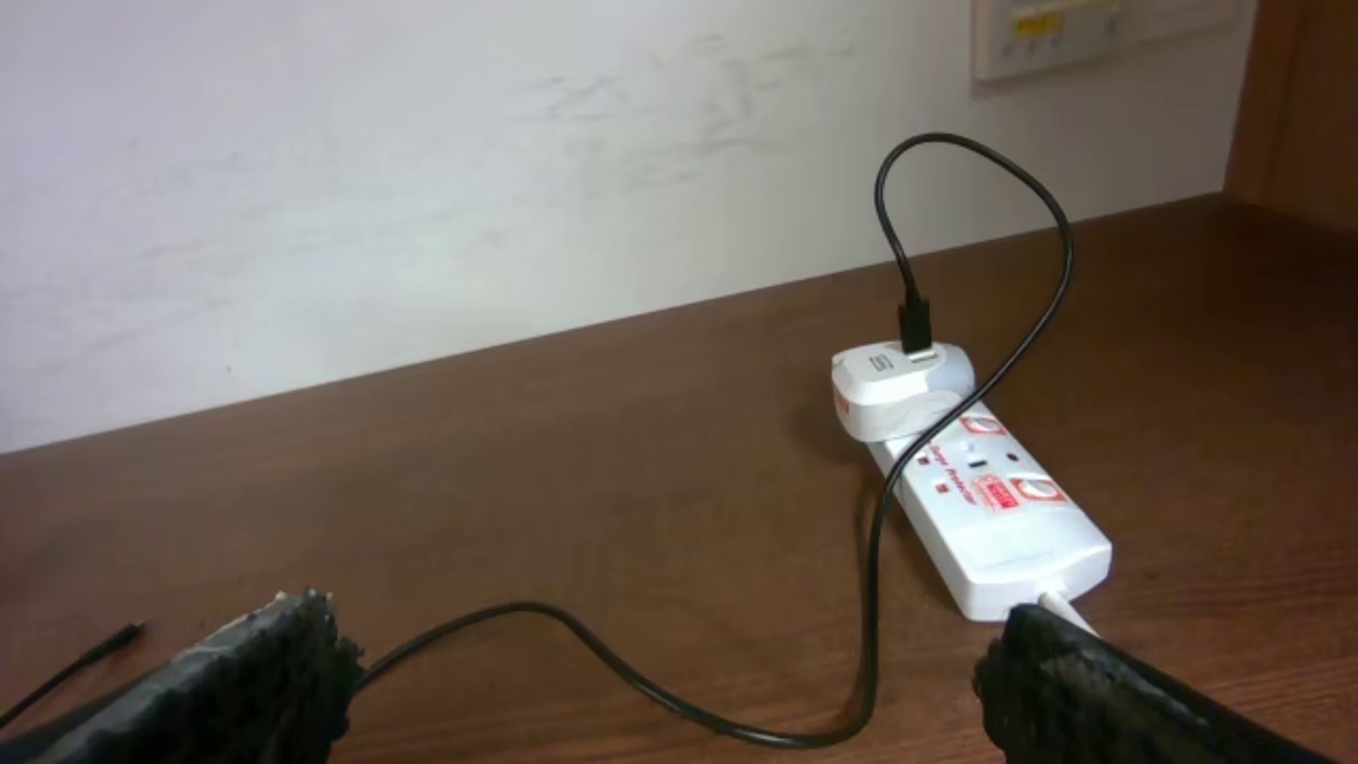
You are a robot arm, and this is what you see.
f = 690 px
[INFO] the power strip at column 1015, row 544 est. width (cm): 9.5
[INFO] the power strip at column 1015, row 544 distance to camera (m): 0.284
